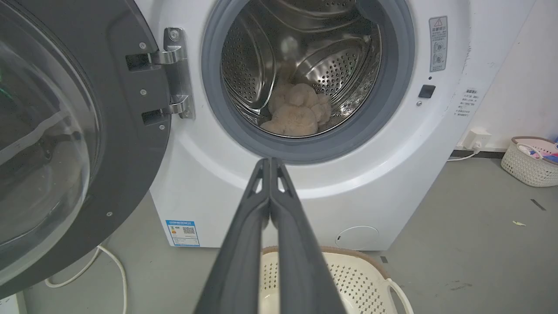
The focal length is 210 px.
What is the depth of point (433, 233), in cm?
68.6
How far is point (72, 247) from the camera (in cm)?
29.5
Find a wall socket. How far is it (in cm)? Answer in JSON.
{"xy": [477, 135], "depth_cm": 97.5}
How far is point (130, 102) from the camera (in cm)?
27.2
